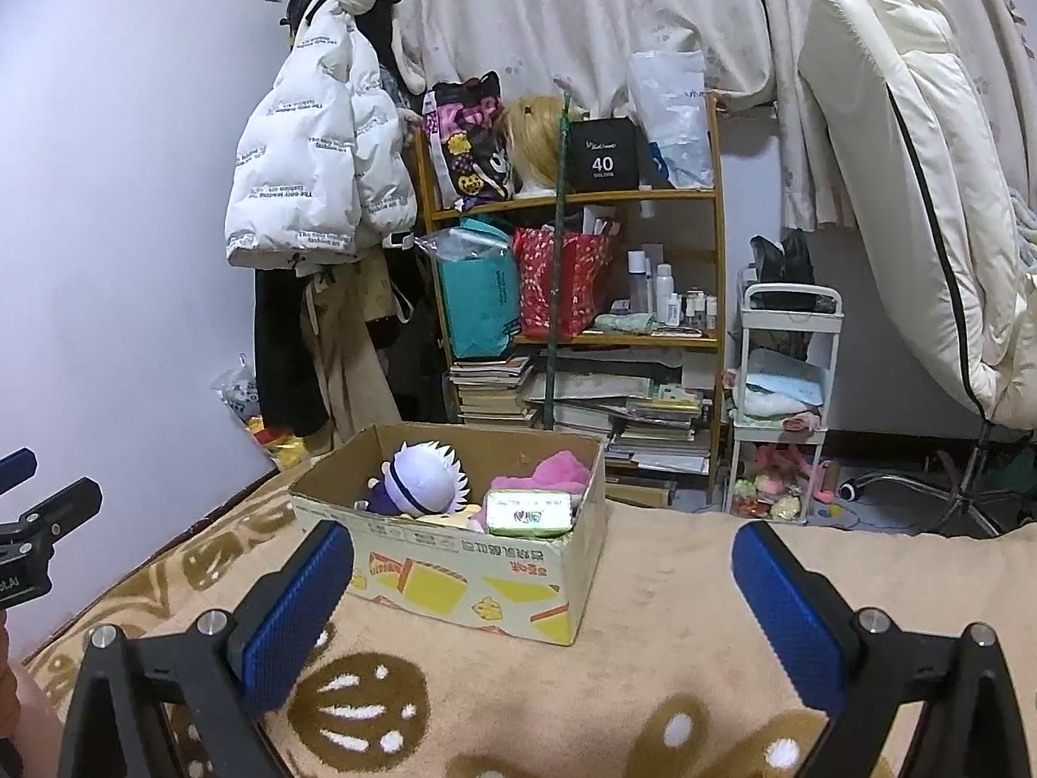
Switching sharp focus from the green tissue pack to the white-haired plush doll, should the focus distance move nearer or farther?
(A) farther
(B) nearer
A
Does the green tissue pack fail to be nearer the camera than the white-haired plush doll?
(A) no
(B) yes
A
